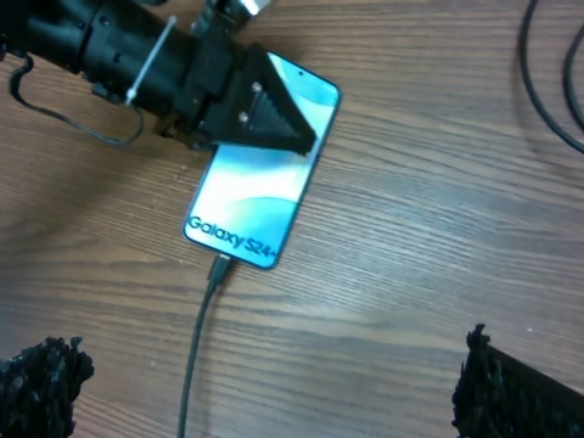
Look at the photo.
- Q: how far are the fingertips from the phone? Use centimeters. Roughly is fine.
- 22 centimetres.
